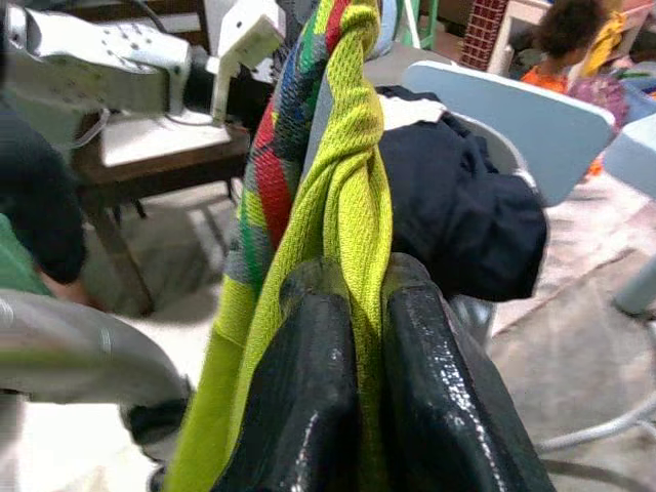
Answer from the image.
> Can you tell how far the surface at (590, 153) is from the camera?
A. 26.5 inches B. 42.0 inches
A
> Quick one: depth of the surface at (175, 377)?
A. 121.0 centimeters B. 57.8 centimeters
B
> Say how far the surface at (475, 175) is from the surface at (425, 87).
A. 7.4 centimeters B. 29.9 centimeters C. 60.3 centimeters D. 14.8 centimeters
B
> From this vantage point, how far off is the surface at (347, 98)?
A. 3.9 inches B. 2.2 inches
A
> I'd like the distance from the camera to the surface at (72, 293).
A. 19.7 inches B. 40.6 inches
B
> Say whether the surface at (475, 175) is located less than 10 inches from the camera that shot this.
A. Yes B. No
B
